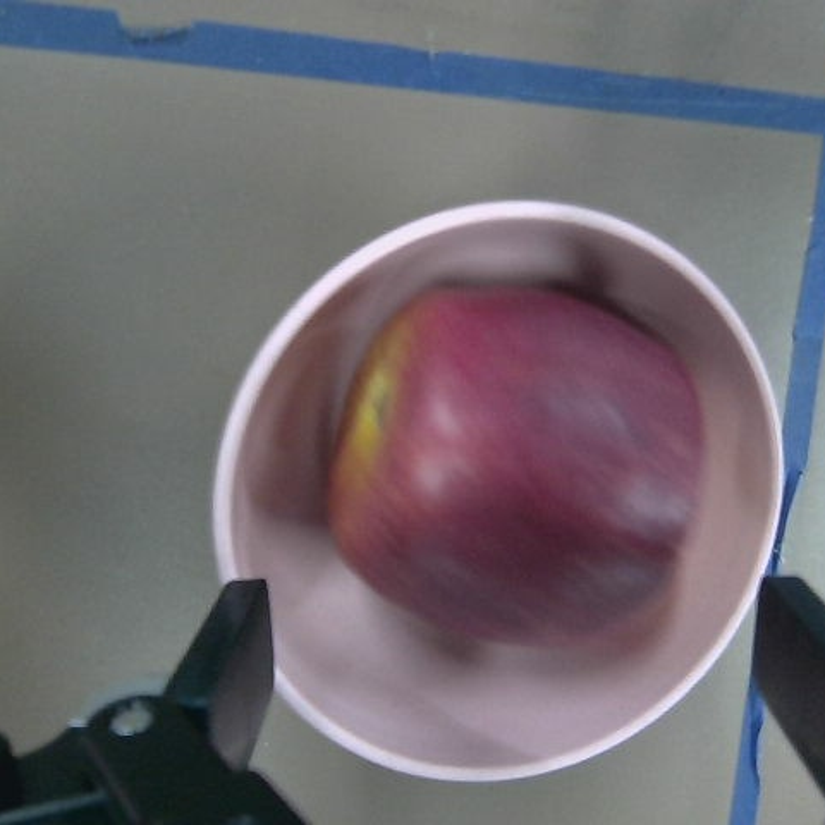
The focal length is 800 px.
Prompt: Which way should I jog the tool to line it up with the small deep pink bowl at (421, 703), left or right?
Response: left

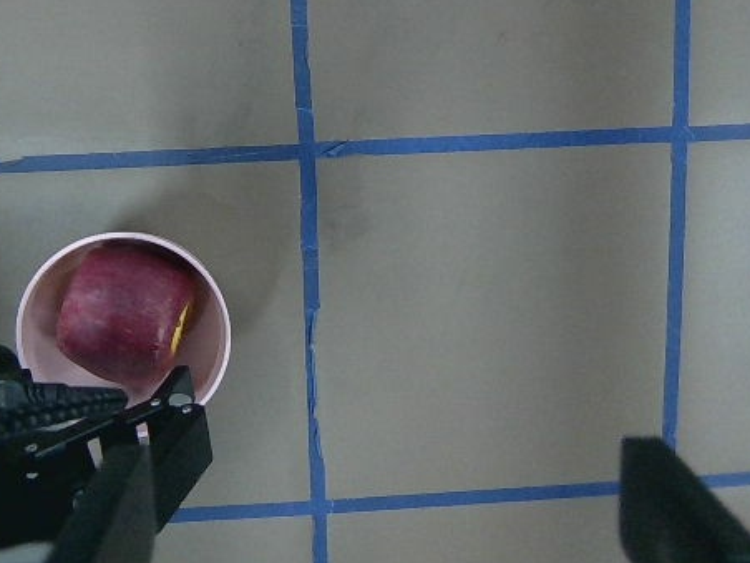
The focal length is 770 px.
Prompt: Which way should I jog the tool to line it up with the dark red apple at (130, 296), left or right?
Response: left

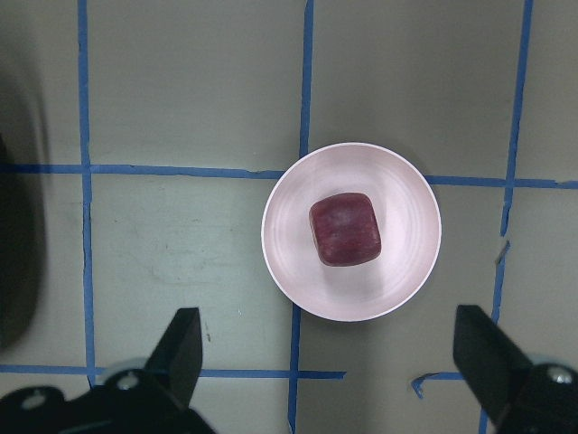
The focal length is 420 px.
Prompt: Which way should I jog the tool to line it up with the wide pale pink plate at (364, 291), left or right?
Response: right

